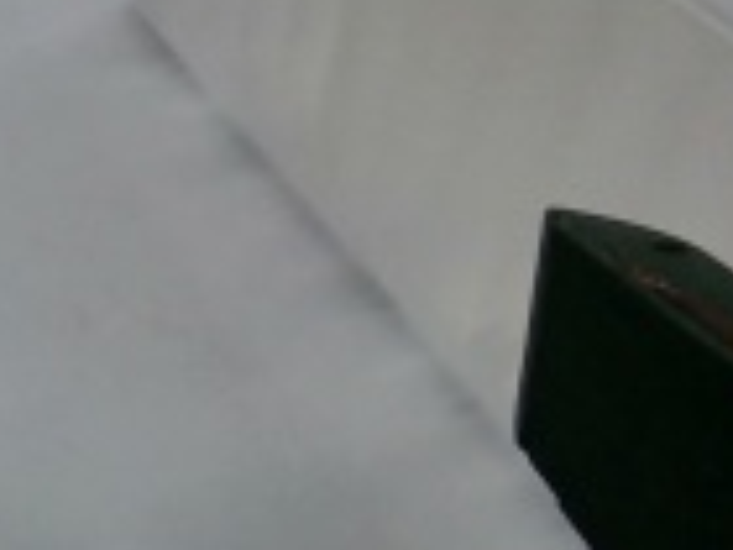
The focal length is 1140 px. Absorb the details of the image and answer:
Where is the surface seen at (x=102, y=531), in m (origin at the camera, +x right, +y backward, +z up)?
(-0.041, -0.177, -0.041)

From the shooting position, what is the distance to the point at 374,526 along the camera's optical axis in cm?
19.2

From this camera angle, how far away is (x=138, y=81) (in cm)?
25.0

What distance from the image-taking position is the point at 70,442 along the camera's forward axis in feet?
0.61

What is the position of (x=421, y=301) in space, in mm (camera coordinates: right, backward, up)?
(9, -211, -4)

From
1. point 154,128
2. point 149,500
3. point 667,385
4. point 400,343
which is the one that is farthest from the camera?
point 154,128

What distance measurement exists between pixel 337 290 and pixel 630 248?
124mm

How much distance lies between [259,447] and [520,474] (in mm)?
44

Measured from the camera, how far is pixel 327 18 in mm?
200

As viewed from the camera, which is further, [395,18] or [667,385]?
[395,18]

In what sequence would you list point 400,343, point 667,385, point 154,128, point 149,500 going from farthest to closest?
point 154,128 > point 400,343 > point 149,500 > point 667,385

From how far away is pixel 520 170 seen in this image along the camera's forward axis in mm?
176

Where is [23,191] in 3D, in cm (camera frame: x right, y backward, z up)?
(-6.8, -22.0, 1.7)

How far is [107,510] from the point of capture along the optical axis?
180 mm

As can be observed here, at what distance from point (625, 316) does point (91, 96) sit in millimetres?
171

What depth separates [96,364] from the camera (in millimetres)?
197

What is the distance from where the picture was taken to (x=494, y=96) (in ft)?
0.57

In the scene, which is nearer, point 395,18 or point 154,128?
point 395,18

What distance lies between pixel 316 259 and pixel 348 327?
17 millimetres

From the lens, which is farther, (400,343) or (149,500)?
(400,343)

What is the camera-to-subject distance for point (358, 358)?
0.700 feet

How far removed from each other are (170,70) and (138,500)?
0.360 feet

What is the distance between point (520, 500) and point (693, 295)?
114 millimetres
